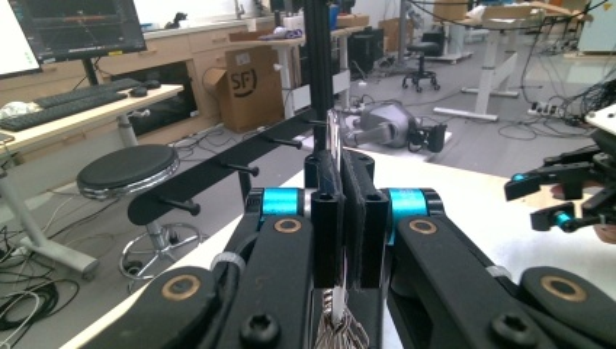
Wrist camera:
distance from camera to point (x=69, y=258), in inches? 51.9 inches
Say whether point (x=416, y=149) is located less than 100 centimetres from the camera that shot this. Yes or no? No
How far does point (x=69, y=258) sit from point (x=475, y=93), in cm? 344.9 centimetres
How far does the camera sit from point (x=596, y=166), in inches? 13.2 inches
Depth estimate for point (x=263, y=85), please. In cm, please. 263.9 centimetres
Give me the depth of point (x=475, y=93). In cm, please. 313.2 centimetres
